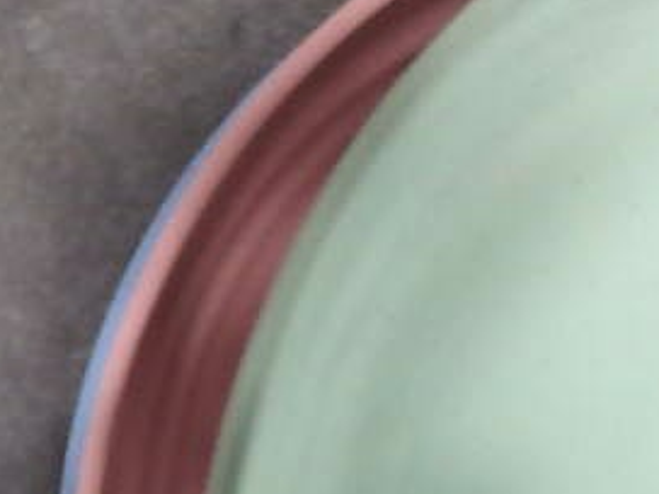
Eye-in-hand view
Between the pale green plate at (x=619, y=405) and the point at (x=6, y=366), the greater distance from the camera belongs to the point at (x=6, y=366).
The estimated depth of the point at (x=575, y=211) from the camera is 13.7 cm.
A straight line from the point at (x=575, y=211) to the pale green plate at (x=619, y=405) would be 2.6 cm long.
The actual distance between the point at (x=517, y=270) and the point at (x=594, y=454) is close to 2.7 cm.
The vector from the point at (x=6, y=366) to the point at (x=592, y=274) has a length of 8.9 cm.
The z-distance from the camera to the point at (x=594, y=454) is 14.2 cm.
